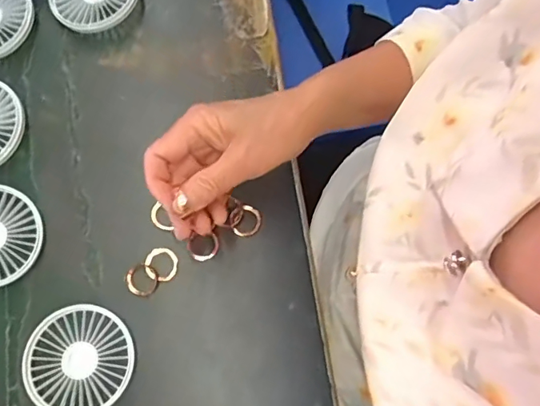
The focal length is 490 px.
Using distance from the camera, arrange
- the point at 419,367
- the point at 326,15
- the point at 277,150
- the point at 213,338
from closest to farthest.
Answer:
the point at 419,367 < the point at 277,150 < the point at 213,338 < the point at 326,15

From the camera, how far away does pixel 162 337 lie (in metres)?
0.404

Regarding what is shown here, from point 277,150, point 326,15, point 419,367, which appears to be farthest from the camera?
point 326,15

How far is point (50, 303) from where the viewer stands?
405 millimetres

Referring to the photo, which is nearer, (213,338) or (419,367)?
(419,367)

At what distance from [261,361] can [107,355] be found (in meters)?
0.129

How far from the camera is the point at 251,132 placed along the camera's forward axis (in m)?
0.348

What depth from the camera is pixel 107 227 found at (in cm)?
42.6

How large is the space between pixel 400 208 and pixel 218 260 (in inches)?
6.72

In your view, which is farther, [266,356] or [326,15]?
[326,15]

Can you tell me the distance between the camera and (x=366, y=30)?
0.856m

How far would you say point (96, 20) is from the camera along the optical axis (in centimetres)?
45.7

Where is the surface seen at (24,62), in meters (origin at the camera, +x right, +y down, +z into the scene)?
(-0.234, -0.134, 0.459)

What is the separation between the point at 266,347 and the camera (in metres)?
0.416

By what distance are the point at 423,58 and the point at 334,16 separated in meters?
0.742

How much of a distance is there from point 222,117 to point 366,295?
0.519 feet

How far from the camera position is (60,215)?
16.72 inches

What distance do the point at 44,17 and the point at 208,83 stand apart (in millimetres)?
173

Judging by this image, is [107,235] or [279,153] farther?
[107,235]

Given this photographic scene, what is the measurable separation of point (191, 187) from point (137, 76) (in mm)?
167

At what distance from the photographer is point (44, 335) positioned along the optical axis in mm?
396

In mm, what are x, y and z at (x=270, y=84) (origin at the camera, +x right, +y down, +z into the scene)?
(0, -113, 471)

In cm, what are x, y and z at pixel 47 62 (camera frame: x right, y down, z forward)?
(-21.2, -13.4, 46.0)
